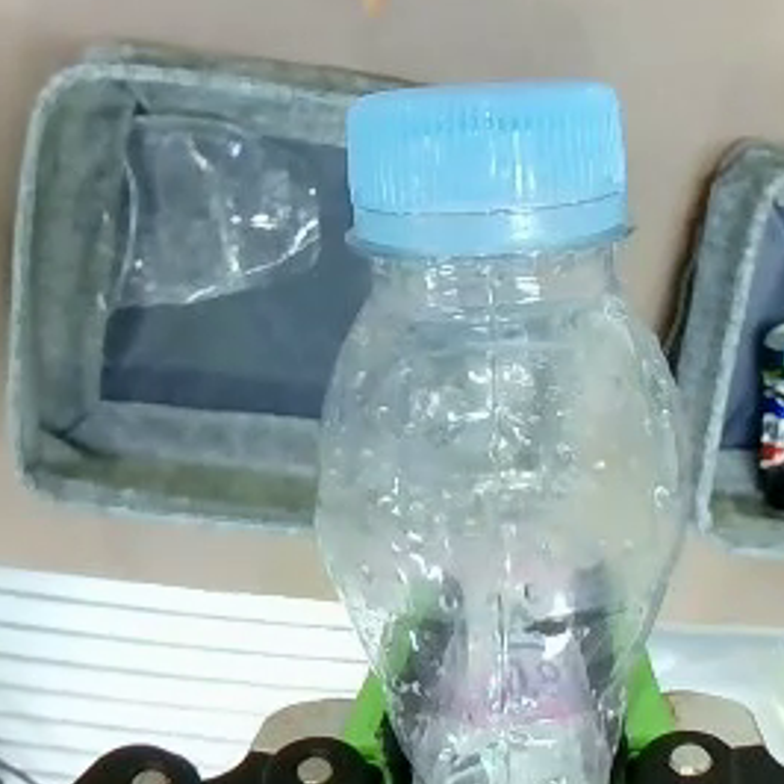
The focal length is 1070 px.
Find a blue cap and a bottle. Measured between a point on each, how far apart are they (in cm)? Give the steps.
Blue cap: at (502, 169), depth ≈ 10.2 cm
Bottle: at (502, 511), depth ≈ 10.2 cm
Gap across the image ≈ 3.3 cm
Depth gap = 10.2 - 10.2 = 0.0 cm
Total distance = sqrt(gap across the image^2 + depth gap^2) = sqrt(3.3^2 + 0.0^2) = 3.3 cm
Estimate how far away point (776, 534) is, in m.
0.605
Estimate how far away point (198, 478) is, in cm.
57.1
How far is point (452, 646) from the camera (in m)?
0.105
